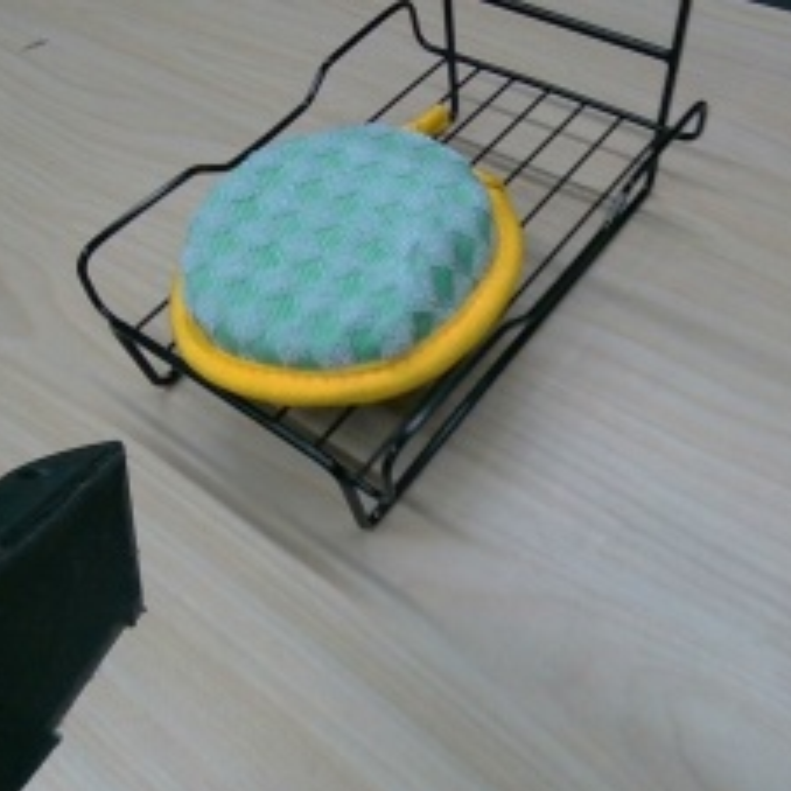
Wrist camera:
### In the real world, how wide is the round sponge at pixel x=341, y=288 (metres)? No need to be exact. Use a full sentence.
Side to side, the width of the round sponge at pixel x=341, y=288 is about 0.11 meters.

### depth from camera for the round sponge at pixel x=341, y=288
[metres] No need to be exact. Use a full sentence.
The range from the camera to the round sponge at pixel x=341, y=288 is 0.23 meters.

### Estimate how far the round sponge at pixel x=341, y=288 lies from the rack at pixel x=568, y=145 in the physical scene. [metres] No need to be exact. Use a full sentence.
The segment joining the rack at pixel x=568, y=145 and the round sponge at pixel x=341, y=288 has a length of 0.18 meters.

